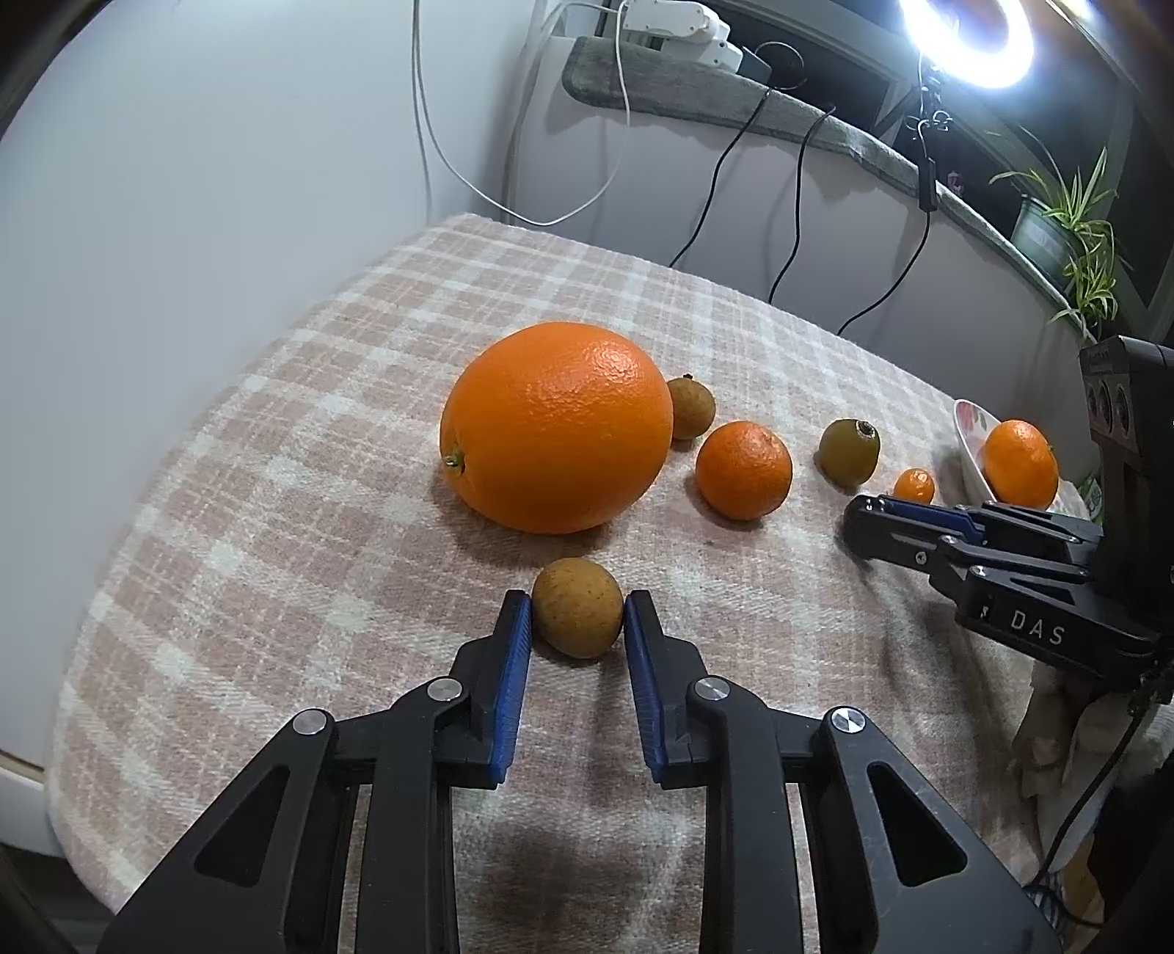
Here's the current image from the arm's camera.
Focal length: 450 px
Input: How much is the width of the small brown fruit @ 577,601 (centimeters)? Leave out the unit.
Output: 2.4
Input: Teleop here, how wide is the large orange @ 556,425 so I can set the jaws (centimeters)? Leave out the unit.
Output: 6.8
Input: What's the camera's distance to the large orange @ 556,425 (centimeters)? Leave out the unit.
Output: 11.2
